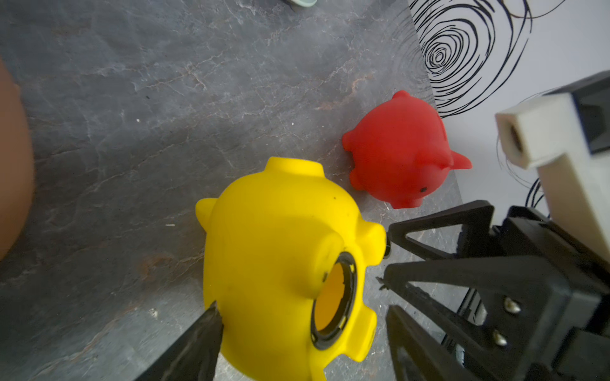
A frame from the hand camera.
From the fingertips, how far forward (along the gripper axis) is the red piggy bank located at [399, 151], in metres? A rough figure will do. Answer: 0.15
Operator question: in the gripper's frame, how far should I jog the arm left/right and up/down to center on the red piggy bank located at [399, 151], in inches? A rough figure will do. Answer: right: 4, up: 1
